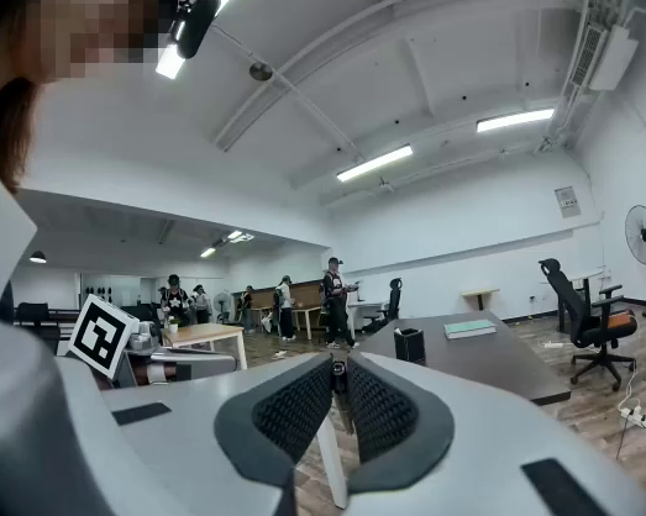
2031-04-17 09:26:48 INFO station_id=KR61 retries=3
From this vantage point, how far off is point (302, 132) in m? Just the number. 2.50
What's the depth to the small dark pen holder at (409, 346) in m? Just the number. 0.61
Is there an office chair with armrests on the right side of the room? Yes, there is an office chair with armrests on the right side.
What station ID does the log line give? The station ID in the log line is KR61.
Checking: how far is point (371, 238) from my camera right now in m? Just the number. 3.96
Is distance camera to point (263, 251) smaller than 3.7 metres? nope
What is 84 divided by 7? 84 divided by 7 is 12.
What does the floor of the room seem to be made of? The floor seems to be made of wood or wood-look planks.
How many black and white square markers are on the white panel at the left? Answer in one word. One
